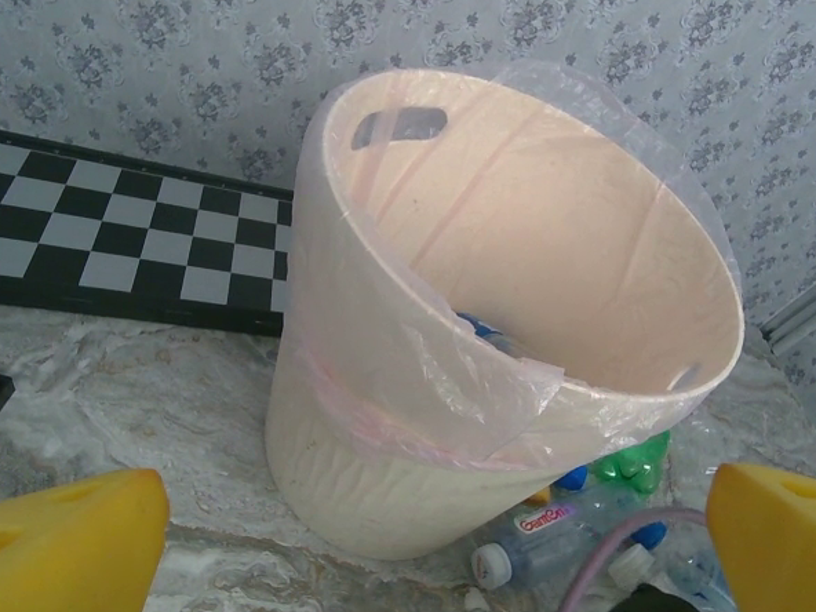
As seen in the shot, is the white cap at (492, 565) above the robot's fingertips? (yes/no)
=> No.
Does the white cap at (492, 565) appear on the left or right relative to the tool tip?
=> Confirmed: right.
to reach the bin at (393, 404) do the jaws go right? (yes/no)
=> no
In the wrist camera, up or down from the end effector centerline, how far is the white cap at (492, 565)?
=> 307 mm down.
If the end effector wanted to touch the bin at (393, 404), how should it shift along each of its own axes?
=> Move 18 mm left, 76 mm down and 127 mm forward.
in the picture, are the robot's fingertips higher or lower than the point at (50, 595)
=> The robot's fingertips are higher in the picture.
